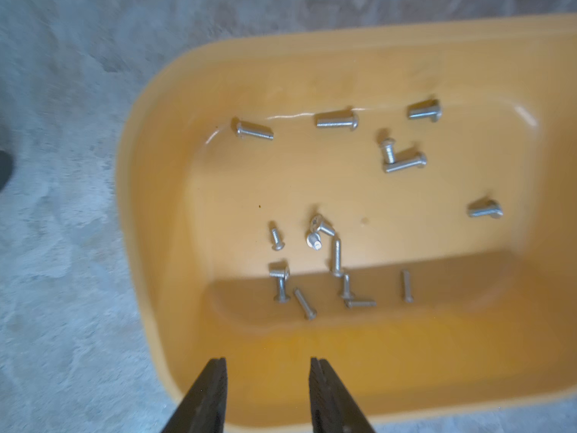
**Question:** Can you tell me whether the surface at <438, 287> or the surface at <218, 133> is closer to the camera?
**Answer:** surface at <218, 133>

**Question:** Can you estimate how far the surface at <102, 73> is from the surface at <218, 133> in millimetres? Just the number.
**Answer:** 68

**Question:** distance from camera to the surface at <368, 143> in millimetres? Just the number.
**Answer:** 154

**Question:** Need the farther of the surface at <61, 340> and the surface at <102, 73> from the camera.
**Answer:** surface at <61, 340>

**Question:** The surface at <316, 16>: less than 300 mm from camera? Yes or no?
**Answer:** yes

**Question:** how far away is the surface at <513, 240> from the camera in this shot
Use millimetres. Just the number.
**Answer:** 184

